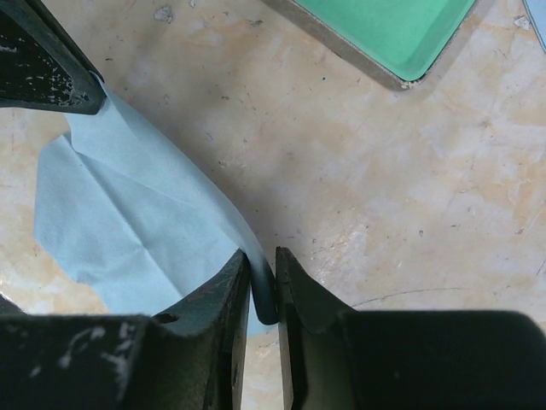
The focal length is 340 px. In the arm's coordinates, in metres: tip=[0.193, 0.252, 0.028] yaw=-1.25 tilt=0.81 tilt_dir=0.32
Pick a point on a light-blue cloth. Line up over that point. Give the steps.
Light-blue cloth: at (135, 224)
Going straight down, the gripper lands at: (264, 253)
Error right in the image ≈ -0.064 m
Error up in the image ≈ 0.011 m
Image right, in the arm's axes = (cos(yaw), sin(yaw)) = (cos(-1.25), sin(-1.25)) = (0.315, -0.949)
Image up, in the arm's axes = (-sin(yaw), cos(yaw)) = (0.949, 0.315)
Move = error right × image right + error up × image up = -0.064 × (0.315, -0.949) + 0.011 × (0.949, 0.315) = (-0.010, 0.064) m
New position = tip + move = (0.193, 0.252) + (-0.010, 0.064) = (0.183, 0.316) m
Length of the move = √((-0.010)² + 0.064²) = 0.065 m
Lined up already (within 0.02 m)? 0.065 ≥ 0.02, so no
